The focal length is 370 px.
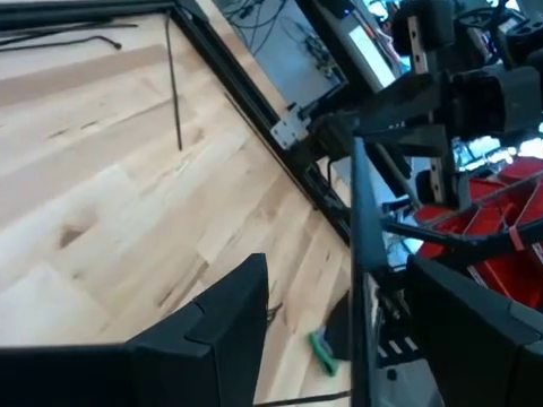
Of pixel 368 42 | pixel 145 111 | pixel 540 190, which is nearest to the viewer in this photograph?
pixel 145 111

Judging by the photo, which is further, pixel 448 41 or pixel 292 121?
pixel 292 121

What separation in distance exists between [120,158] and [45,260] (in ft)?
0.522

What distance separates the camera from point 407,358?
2.873 ft

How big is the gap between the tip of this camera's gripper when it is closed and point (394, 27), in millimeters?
291

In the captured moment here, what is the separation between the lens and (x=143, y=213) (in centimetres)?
47.2

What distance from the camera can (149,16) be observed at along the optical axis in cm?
64.5

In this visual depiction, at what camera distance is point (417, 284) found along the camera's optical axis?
0.297 feet

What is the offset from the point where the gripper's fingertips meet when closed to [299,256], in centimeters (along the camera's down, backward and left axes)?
(7.6, -56.1, -3.1)

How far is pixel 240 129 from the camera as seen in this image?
0.702 m

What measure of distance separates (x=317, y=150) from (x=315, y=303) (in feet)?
0.988

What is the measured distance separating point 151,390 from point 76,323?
38.0 cm

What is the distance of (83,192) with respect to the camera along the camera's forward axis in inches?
16.83

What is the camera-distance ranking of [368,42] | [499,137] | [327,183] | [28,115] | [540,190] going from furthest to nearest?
[540,190] → [368,42] → [327,183] → [28,115] → [499,137]

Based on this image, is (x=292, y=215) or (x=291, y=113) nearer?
(x=292, y=215)

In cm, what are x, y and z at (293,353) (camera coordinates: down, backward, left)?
(22.8, -55.3, -3.5)

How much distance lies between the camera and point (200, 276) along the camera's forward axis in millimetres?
494

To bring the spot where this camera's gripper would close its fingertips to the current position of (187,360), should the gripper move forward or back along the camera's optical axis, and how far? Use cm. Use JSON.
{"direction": "back", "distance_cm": 5.9}

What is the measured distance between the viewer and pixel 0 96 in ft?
1.341

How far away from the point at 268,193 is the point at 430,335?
23.71 inches

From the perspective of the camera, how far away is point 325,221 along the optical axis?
0.786 metres

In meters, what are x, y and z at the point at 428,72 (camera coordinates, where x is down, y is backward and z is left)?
(-0.110, -0.297, -0.132)

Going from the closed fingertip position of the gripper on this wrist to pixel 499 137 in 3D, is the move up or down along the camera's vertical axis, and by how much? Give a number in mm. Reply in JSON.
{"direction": "up", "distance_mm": 74}

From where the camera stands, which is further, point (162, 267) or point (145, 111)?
point (145, 111)

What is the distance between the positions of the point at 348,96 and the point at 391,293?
544 millimetres

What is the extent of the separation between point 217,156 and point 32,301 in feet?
1.125

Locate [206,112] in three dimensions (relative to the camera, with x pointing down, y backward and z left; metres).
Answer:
(-0.157, -0.648, 0.110)
